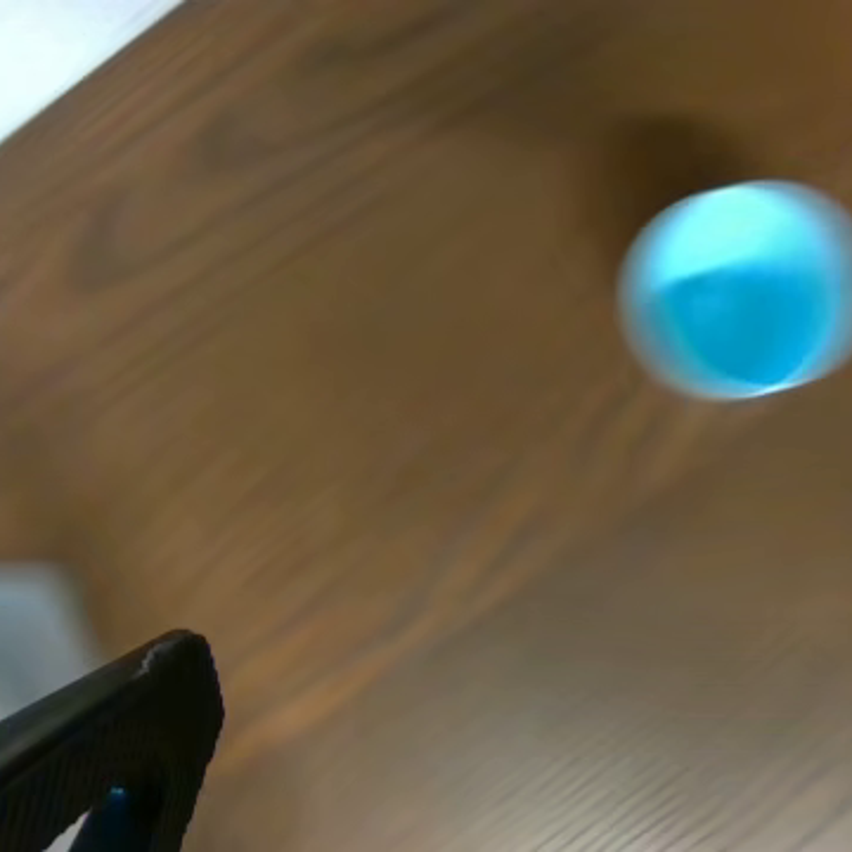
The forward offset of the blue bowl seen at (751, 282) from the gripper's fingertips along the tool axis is 0.270 m.
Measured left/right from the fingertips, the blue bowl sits 0.098 m to the right.
